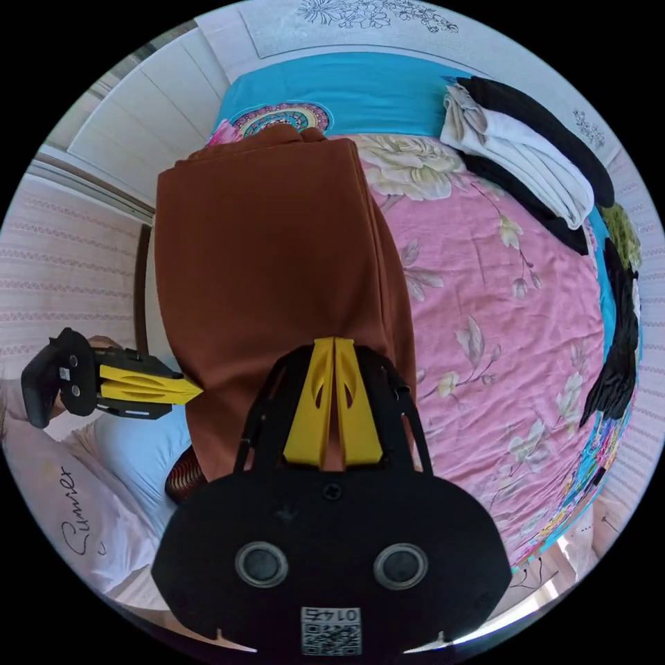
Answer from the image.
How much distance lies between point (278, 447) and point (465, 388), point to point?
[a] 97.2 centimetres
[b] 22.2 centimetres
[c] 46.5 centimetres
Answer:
b
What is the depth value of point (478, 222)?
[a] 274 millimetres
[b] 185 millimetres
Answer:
b
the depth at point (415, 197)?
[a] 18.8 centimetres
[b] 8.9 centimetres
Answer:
a
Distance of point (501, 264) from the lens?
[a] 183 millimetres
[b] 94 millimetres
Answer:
a
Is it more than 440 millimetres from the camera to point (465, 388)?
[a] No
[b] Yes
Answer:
a
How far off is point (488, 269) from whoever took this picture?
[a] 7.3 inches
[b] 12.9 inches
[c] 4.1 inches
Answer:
a
